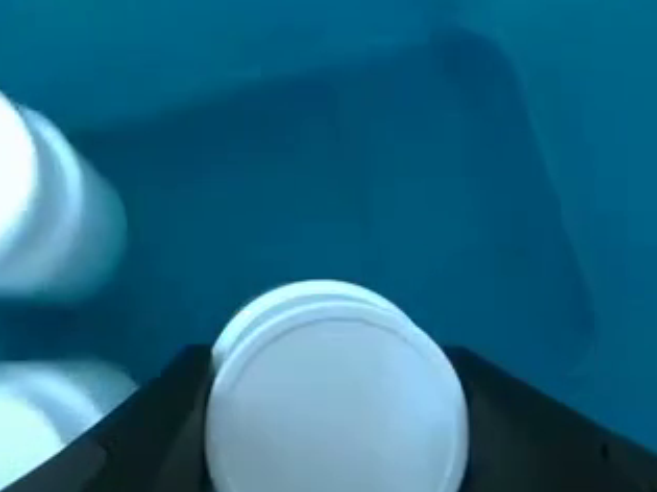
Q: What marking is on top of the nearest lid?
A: A thin circular rim line
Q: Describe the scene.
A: A white container with a round lid sits between the dark gripper fingers at the bottom of the view. Two more white, rounded objects are partly visible at the left edge. The background is a blue surface that looks like the inside of a bin or tray.
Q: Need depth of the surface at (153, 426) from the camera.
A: 2.9 inches
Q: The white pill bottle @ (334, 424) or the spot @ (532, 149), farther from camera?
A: the spot @ (532, 149)
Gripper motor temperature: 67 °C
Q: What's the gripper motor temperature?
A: 67 °C
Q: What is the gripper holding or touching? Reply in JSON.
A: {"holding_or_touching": "white round-capped container"}
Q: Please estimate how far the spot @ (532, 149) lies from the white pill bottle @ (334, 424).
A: 5.6 inches
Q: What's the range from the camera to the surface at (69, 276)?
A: 6.2 inches
